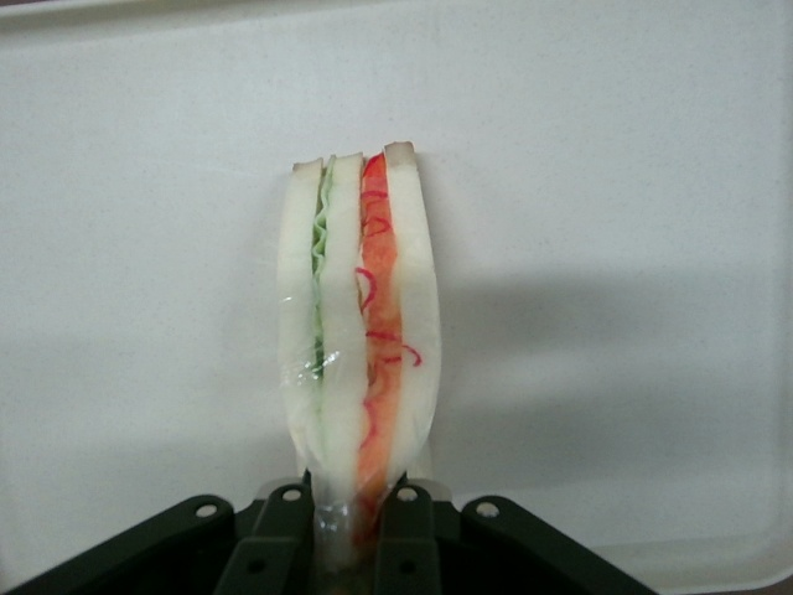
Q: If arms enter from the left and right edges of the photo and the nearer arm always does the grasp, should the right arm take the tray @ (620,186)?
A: Yes
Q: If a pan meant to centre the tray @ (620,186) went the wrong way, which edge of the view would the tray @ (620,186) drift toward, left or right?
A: Right
